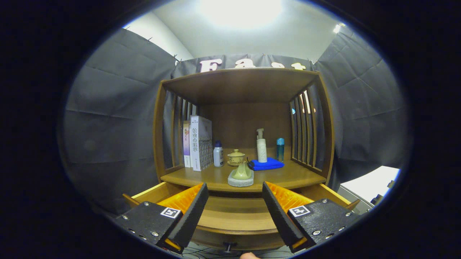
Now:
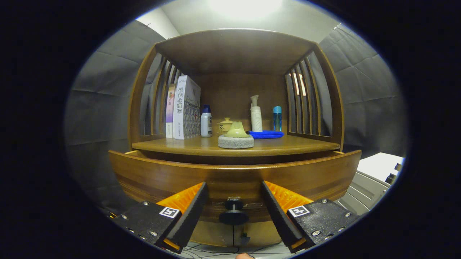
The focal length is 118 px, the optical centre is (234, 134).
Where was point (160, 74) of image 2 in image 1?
[173, 110]
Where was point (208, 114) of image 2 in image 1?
[219, 148]
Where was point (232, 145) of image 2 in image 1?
[237, 185]
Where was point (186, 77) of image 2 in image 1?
[197, 117]
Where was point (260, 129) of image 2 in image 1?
[265, 159]
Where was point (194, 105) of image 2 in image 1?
[207, 140]
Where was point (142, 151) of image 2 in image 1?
[169, 183]
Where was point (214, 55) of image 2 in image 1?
[221, 91]
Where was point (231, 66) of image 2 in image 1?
[238, 98]
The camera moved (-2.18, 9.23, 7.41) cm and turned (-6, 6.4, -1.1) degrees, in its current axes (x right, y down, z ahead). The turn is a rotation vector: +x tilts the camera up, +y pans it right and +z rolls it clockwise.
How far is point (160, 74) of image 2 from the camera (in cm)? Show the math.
Match in image 1: (173, 110)
Lens distortion: too large to triangulate
Estimated depth ≈ 27.7 cm
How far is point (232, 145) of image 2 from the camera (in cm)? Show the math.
Match in image 1: (237, 185)
Lens distortion: too large to triangulate
Estimated depth ≈ 21.0 cm
